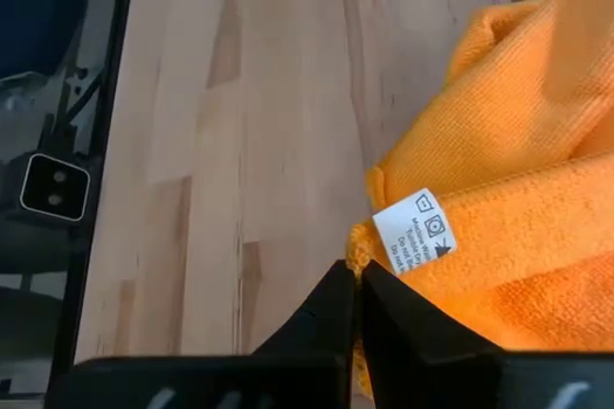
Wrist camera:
A grasp on the white care label at [416, 231] requires a jaw opening of about 2.1 cm.
